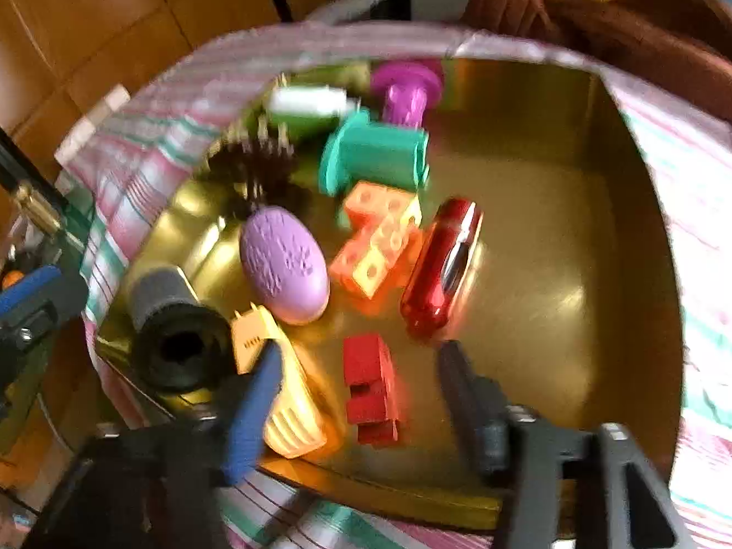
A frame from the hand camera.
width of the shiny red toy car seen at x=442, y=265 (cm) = 2.7
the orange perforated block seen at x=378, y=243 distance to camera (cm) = 17.1
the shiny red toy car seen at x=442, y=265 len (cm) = 7.7
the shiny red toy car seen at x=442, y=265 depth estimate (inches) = 6.3
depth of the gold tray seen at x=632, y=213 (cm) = 13.7
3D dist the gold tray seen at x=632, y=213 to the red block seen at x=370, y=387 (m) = 0.163
